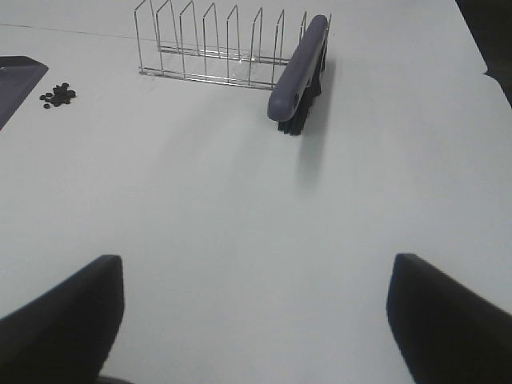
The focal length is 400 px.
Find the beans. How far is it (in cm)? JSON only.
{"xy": [58, 95], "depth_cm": 59.8}
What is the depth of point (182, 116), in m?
0.579
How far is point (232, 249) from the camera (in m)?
0.418
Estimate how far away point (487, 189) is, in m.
0.495
